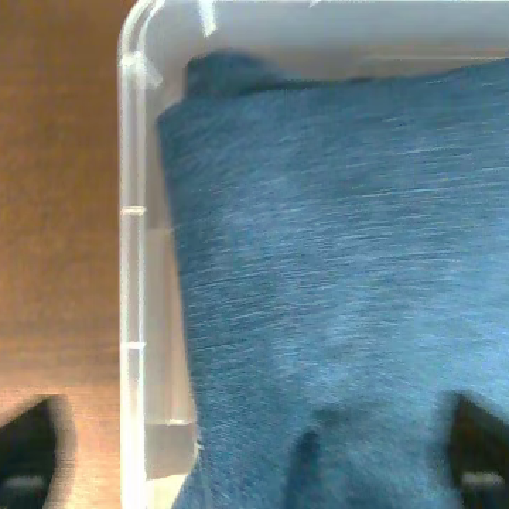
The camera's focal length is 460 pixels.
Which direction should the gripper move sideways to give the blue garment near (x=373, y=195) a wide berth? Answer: left
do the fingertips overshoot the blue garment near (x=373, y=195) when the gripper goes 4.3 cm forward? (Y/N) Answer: N.
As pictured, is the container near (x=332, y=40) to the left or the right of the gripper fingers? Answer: right
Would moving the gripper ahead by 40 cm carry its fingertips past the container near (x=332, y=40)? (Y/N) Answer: Y.
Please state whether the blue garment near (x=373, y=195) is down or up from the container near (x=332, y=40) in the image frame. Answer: down
